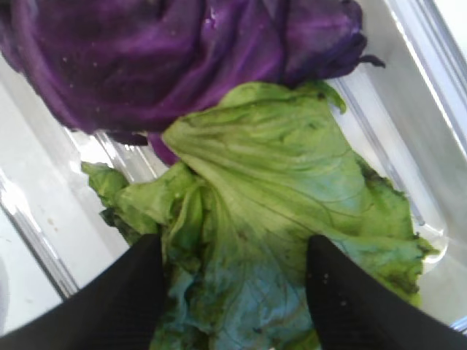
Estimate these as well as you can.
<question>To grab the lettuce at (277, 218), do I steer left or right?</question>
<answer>Right.</answer>
